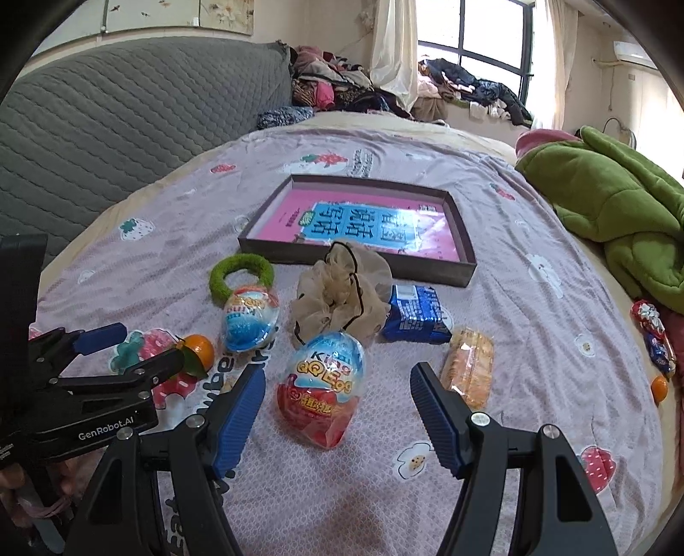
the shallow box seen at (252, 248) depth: 12.4 inches
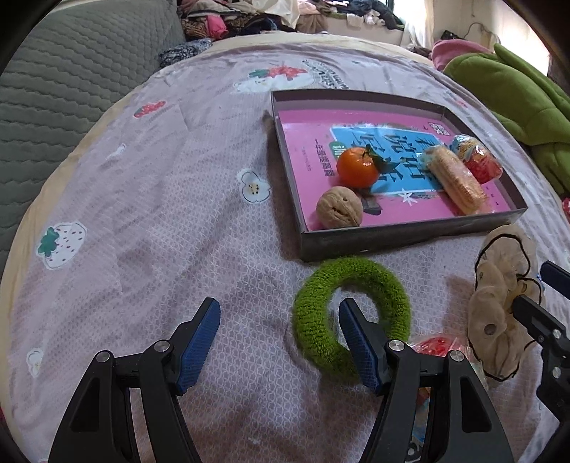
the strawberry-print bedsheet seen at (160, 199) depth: 7.0 inches
